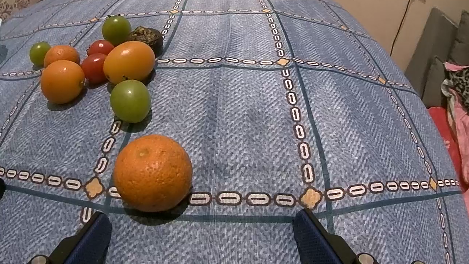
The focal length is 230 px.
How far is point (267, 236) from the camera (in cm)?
10.5
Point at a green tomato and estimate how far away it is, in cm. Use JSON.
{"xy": [129, 96], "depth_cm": 13.6}
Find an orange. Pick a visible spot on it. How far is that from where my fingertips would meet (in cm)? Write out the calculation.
Where the fingertips would meet: pixel (203, 211), depth ≈ 12.9 cm
Orange: pixel (152, 173), depth ≈ 9.6 cm
Forward = object depth - fingertip depth = 9.6 - 12.9 = -3.3 cm
Right of the fingertips ≈ -2.3 cm
Down from the fingertips ≈ -2.6 cm
Distance = √(forward² + right² + down²) = √((-3.3)² + (-2.3)² + (-2.6)²) = 4.8 cm
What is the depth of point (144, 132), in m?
0.147
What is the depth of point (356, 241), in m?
0.093
